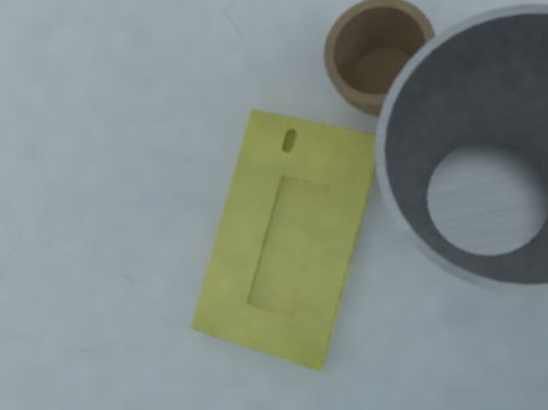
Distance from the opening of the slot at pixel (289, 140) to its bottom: 0.6 cm
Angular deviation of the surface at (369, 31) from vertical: 8°
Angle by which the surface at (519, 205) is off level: 0°
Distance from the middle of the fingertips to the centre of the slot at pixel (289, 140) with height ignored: 12.7 cm
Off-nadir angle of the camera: 17°
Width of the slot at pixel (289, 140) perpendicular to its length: 0.6 cm
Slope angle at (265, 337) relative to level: 0°
